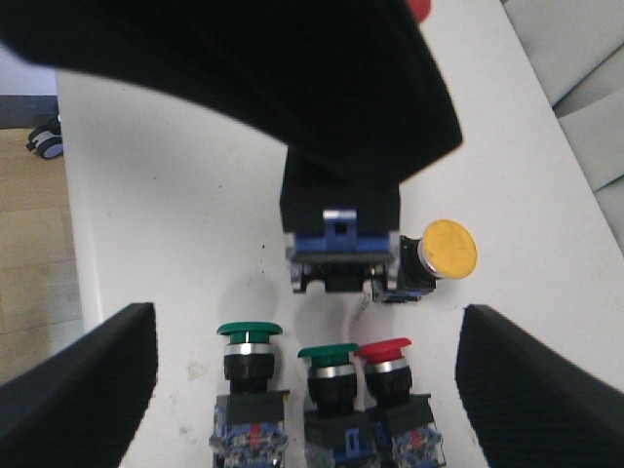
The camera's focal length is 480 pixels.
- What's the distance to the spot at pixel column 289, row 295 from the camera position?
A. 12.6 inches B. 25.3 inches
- A.
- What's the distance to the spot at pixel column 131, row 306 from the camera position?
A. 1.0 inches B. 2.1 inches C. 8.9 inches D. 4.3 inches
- D.
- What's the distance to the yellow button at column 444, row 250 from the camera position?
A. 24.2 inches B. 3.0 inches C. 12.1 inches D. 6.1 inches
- C.
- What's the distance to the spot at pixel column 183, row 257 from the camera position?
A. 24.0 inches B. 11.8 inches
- B.
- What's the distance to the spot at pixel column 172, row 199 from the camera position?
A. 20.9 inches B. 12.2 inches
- B.
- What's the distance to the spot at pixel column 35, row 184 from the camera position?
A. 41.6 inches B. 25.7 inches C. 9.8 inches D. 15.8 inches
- A.
